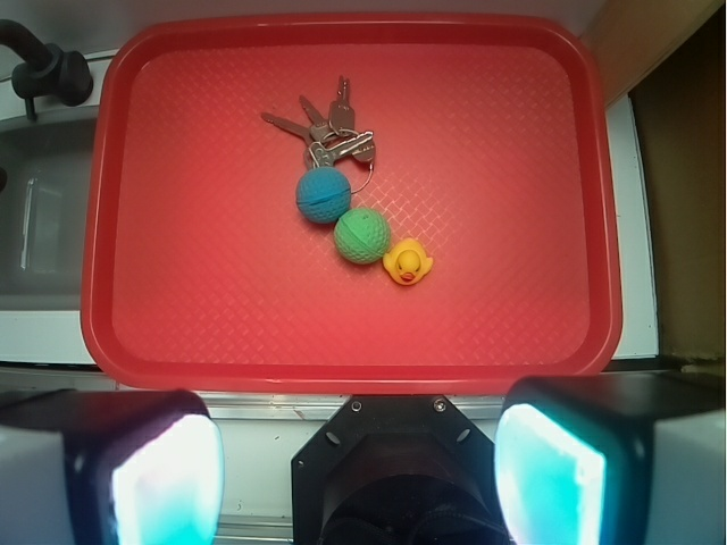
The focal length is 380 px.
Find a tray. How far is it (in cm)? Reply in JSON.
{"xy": [149, 329], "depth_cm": 28.6}
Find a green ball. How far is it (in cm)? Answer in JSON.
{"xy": [361, 237], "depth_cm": 25.6}
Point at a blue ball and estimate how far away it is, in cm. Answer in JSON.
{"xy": [324, 196], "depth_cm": 25.7}
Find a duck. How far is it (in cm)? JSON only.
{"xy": [408, 261], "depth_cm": 26.0}
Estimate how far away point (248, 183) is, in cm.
29.3
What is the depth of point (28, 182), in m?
0.306
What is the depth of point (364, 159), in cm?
28.5
